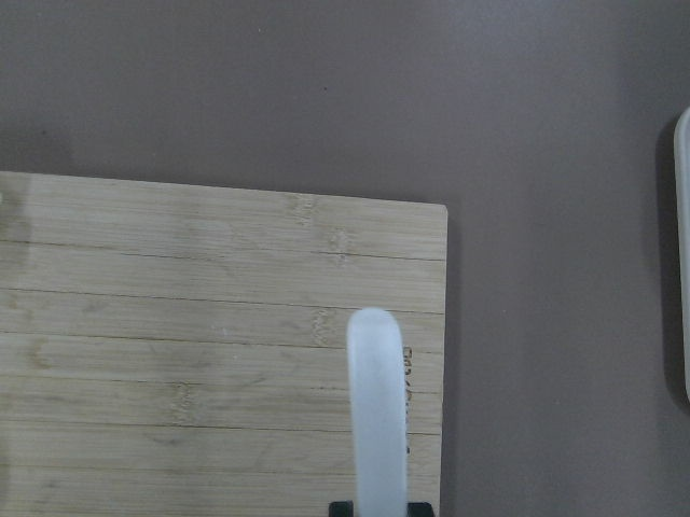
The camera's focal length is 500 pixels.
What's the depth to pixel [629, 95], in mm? Depth: 330 mm.
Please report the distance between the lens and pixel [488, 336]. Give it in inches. 12.0 in from the camera.
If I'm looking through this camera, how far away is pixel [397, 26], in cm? Depth: 31.9 cm.
